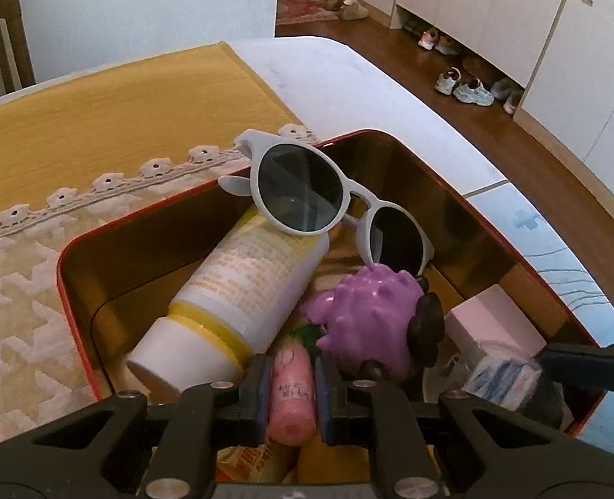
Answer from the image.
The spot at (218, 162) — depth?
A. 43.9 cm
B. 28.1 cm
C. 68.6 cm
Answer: B
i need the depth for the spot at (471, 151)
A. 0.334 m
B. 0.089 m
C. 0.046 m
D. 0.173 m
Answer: A
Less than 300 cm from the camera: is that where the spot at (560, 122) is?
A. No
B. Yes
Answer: B
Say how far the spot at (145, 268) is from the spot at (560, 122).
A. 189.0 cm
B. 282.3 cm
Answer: A
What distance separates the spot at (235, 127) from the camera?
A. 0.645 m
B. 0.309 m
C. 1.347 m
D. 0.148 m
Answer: B
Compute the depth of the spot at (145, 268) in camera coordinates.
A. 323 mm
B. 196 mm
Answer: B
